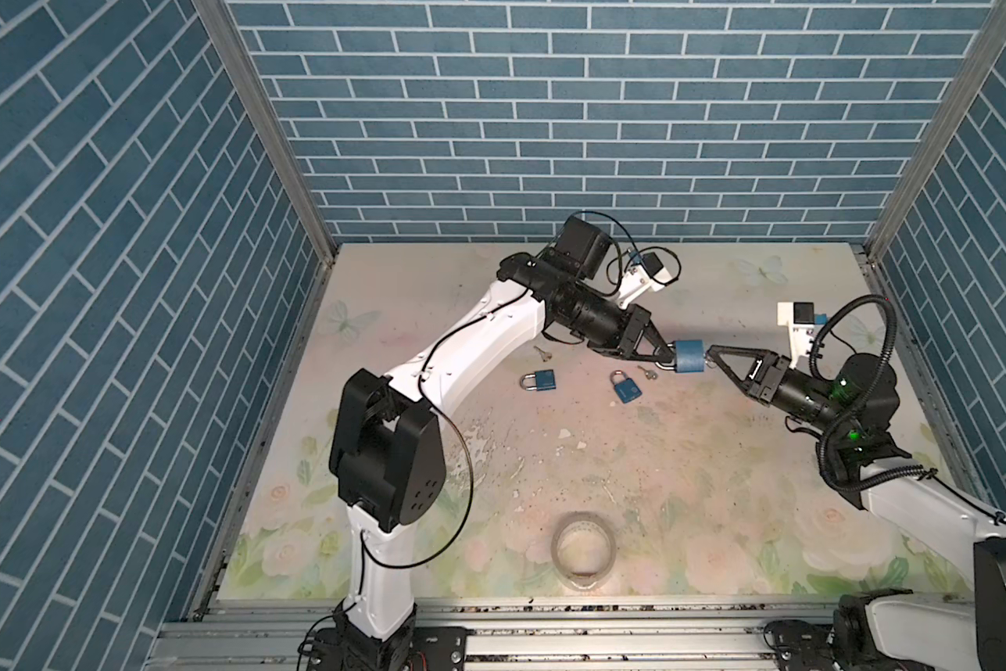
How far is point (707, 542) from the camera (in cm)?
85.5
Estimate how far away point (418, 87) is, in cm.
98.6
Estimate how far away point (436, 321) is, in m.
1.12
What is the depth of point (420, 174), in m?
1.13
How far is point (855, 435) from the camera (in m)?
0.67
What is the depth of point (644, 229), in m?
1.24
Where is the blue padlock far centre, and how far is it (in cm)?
(628, 390), 100.1 cm
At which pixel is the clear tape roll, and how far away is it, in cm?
(584, 546), 84.8 cm
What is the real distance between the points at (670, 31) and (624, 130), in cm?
19.2
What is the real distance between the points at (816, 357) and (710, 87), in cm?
50.2
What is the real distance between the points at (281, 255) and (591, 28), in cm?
71.1
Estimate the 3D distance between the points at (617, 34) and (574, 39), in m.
0.07
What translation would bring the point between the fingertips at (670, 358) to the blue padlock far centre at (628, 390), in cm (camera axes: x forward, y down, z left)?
21.6, 7.8, 4.0
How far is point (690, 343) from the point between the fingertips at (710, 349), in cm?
2.9
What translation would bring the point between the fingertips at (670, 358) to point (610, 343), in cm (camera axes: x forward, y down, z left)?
-5.7, -2.5, 8.4
